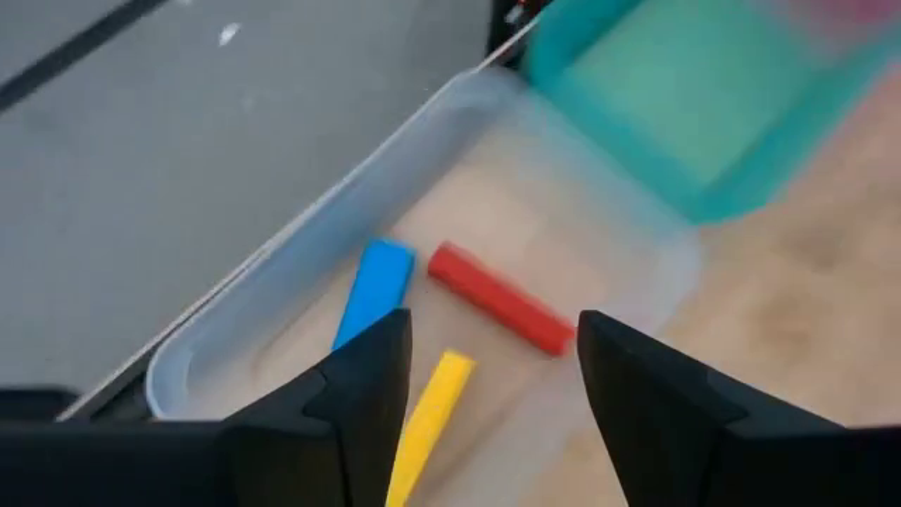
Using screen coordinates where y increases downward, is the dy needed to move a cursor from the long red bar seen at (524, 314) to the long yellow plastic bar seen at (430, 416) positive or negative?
positive
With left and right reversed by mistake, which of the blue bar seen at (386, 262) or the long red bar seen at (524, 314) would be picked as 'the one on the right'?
the blue bar
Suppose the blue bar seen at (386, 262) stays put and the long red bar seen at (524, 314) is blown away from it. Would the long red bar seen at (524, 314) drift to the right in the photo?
yes
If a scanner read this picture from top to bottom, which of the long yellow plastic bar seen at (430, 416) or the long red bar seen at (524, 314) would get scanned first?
the long red bar
